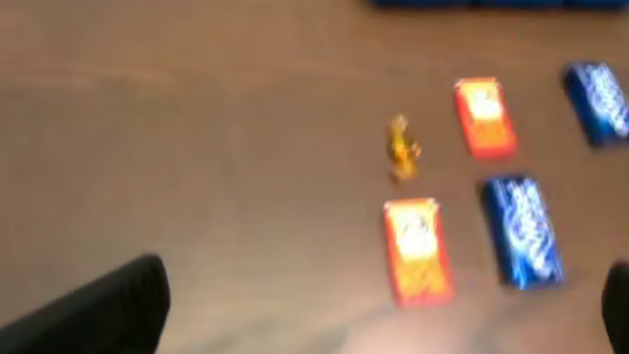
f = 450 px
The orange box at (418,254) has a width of 38 millimetres.
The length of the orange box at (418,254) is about 70 millimetres.
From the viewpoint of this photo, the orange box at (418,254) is 308 millimetres away.
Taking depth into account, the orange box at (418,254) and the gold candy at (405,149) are 80 millimetres apart.
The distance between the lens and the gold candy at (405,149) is 349 millimetres.
